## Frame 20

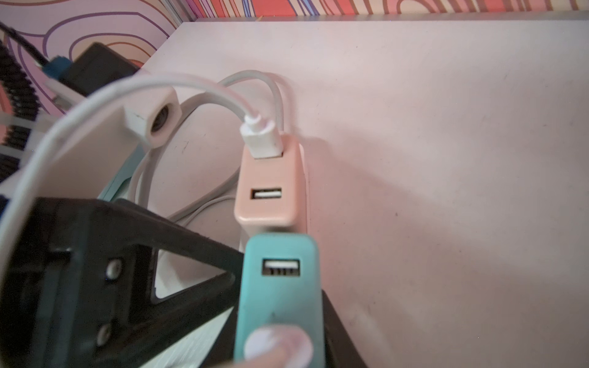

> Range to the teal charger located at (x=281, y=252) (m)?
0.079 m
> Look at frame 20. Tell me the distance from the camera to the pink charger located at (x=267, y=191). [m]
0.096 m
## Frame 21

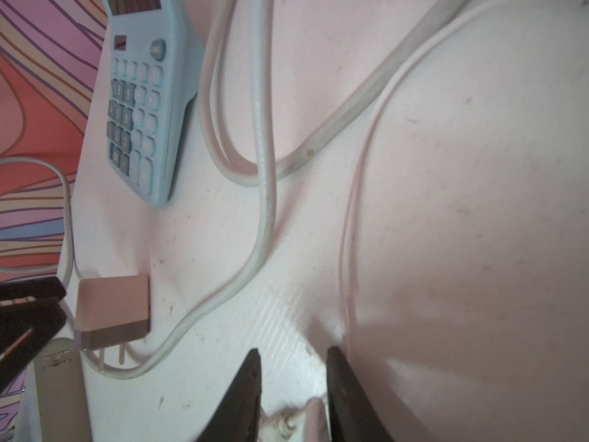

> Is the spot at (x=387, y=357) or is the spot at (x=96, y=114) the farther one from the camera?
the spot at (x=96, y=114)
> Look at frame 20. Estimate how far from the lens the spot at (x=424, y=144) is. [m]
0.137 m
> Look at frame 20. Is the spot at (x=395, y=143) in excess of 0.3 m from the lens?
no
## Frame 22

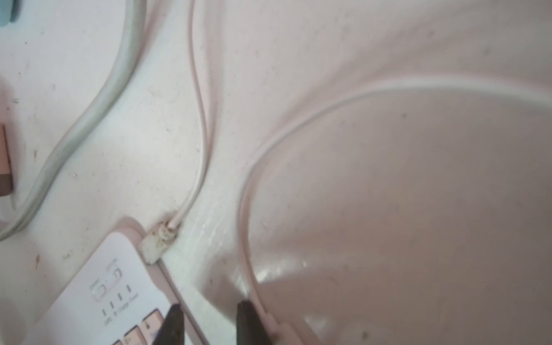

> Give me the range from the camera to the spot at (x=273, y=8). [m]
0.081 m
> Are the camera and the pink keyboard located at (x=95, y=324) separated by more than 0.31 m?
no
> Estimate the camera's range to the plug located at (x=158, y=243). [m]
0.109 m
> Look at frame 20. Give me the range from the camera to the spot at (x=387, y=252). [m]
0.119 m
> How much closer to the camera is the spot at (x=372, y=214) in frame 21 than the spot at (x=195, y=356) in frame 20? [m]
0.041 m
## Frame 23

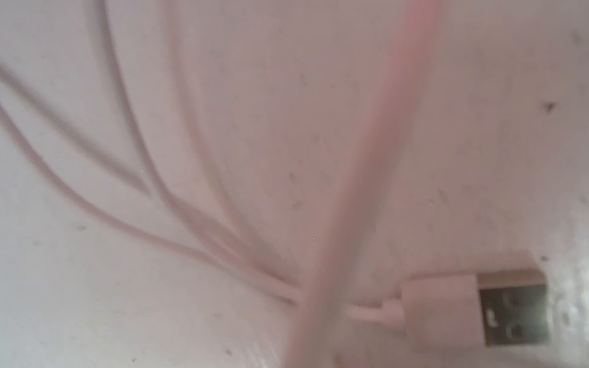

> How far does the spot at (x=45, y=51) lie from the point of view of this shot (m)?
0.091 m
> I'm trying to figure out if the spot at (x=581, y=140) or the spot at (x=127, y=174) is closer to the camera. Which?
the spot at (x=581, y=140)
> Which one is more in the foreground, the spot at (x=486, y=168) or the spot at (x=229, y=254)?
the spot at (x=486, y=168)
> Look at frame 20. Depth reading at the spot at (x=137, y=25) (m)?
0.442 m
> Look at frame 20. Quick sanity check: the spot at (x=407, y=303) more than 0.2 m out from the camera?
no
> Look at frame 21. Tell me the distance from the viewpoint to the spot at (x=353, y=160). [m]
0.098 m
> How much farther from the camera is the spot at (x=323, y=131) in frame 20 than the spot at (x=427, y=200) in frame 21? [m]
0.092 m
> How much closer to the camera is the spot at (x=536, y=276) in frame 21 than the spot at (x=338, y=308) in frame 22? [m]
0.023 m
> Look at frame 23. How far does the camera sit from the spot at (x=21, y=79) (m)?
0.096 m
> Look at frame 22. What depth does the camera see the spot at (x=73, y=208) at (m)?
0.128 m
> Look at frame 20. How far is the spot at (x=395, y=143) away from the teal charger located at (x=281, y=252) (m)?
0.116 m
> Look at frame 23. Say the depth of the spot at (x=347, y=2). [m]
0.067 m
